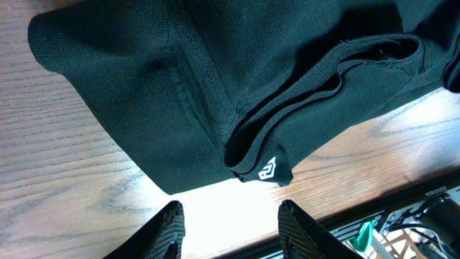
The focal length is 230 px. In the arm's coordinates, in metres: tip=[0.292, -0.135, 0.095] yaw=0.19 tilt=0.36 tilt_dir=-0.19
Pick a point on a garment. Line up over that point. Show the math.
Garment: pixel (223, 83)
Going straight down, the gripper lands at: (187, 106)
Error right in the picture ≈ 0.017 m
Error up in the picture ≈ 0.029 m
Picture right, in the arm's axes = (cos(yaw), sin(yaw)) = (cos(0.19), sin(0.19)) = (0.982, 0.189)
Picture up, in the arm's axes = (-sin(yaw), cos(yaw)) = (-0.189, 0.982)
Move = error right · picture right + error up · picture up = 0.017 · (0.982, 0.189) + 0.029 · (-0.189, 0.982) = (0.011, 0.032) m
Goal = tip + move = (0.292, -0.135) + (0.011, 0.032) = (0.303, -0.103) m
Length of the move = √(0.011² + 0.032²) = 0.034 m
Lined up already (within 0.02 m)? 0.034 ≥ 0.02, so no
